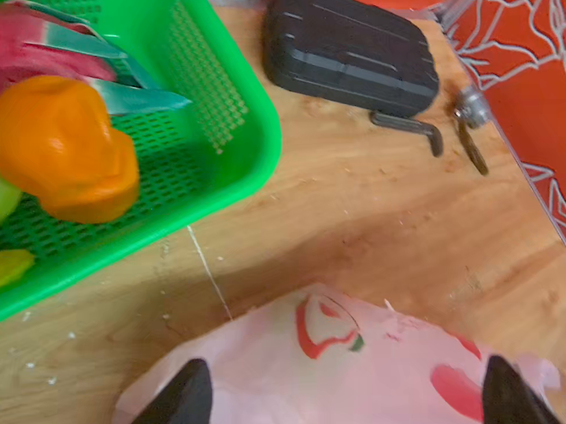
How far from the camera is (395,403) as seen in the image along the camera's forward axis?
24.6 centimetres

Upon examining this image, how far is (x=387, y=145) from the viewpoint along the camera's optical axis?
1.711 ft

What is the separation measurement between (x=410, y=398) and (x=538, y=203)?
513mm

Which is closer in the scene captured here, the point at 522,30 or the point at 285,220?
the point at 285,220

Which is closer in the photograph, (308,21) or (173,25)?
(173,25)

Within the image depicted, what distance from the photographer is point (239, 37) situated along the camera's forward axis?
0.493 m

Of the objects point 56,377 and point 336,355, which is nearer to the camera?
point 336,355

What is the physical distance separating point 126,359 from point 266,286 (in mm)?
123

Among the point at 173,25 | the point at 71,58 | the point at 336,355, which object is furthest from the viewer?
the point at 173,25

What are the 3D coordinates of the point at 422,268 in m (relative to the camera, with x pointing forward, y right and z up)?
(0.469, 0.173, -0.064)

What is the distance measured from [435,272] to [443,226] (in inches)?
2.59

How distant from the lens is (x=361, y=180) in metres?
0.483

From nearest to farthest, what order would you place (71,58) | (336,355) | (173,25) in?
(336,355)
(71,58)
(173,25)

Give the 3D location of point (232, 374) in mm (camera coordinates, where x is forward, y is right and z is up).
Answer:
(270, -29, -94)

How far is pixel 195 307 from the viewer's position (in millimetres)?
366

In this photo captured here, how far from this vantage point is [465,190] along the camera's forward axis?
1.798ft

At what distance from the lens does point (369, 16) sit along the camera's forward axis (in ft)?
1.649

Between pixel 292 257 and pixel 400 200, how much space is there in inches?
6.88

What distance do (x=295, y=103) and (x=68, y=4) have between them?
0.815 ft

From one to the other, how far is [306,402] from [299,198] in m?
0.224

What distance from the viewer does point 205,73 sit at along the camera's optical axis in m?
0.379

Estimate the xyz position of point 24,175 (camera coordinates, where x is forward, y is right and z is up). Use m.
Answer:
(0.261, -0.152, 0.023)

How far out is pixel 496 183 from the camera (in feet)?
1.902
